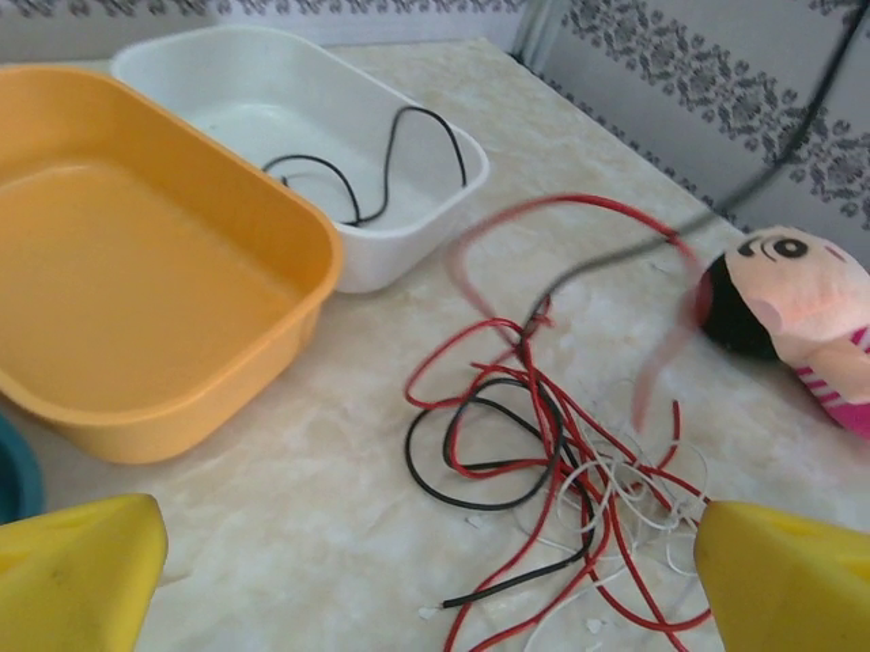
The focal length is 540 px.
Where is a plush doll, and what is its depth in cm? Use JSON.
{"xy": [790, 295], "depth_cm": 34.6}
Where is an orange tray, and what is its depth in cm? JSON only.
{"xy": [167, 277], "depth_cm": 31.6}
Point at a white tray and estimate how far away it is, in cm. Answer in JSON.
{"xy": [261, 88], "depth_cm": 44.9}
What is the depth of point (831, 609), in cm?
6.5
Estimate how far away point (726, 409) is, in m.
0.371
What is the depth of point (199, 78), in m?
0.410
